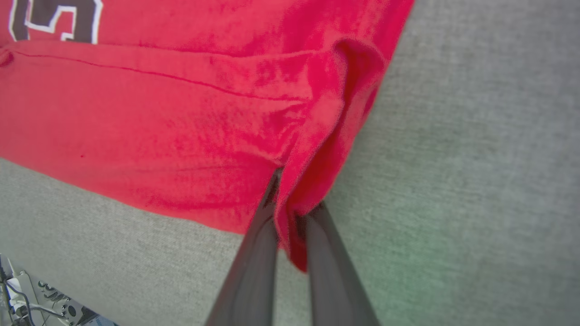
Say whether the spot at pixel [68, 127] sits closer to the lens than the spot at pixel [450, 74] does. Reply YES or NO. -> NO
The spot at pixel [253, 10] from the spot at pixel [68, 127], distance (mm)? -> ~121 mm
What distance is the spot at pixel [253, 10] from the camera at (mm)? -> ~86 mm
I want the one farther from the camera, the spot at pixel [163, 67] or the spot at pixel [52, 157]. -> the spot at pixel [52, 157]
Estimate the distance from the camera to the spot at pixel [140, 71]. Give it in mm. -> ~103 mm
Between the spot at pixel [270, 163] and the spot at pixel [52, 157], what's the distance (mm)? -> ~133 mm
The spot at pixel [270, 163] — depth (mm)? -> ~94 mm
